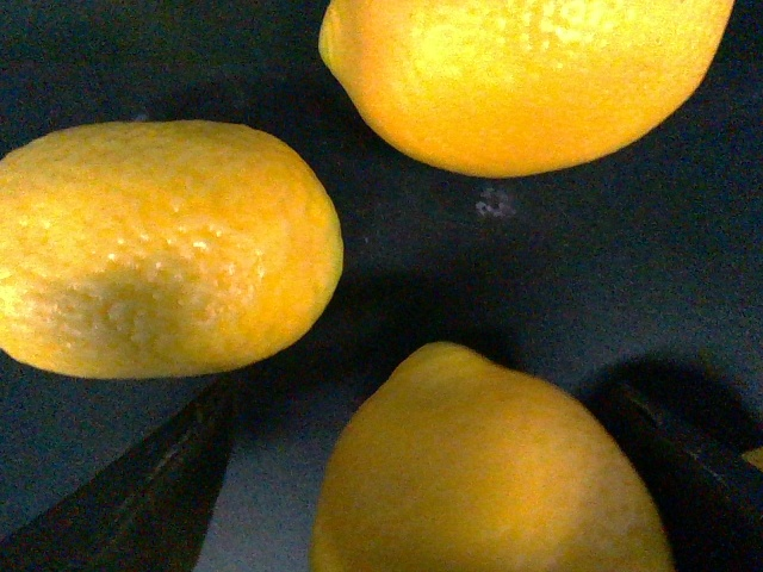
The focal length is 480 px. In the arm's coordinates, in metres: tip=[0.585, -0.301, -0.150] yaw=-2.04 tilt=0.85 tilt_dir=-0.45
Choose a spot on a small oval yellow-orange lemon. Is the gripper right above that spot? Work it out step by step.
Small oval yellow-orange lemon: pixel (477, 477)
Where the gripper would land: (418, 398)
Error right in the picture ≈ 0.006 m
Error up in the picture ≈ -0.014 m
Picture right, in the arm's axes = (cos(yaw), sin(yaw)) = (cos(-2.04), sin(-2.04)) = (-0.452, -0.892)
Picture up, in the arm's axes = (-sin(yaw), cos(yaw)) = (0.892, -0.452)
Move = error right × picture right + error up × picture up = 0.006 × (-0.452, -0.892) + (-0.014) × (0.892, -0.452) = (-0.015, 0.001) m
Target = tip + move = (0.585, -0.301) + (-0.015, 0.001) = (0.570, -0.300) m
Distance to move = √((-0.015)² + 0.001²) = 0.015 m
Lined up (within 0.02 m)? 0.015 < 0.02, so yes
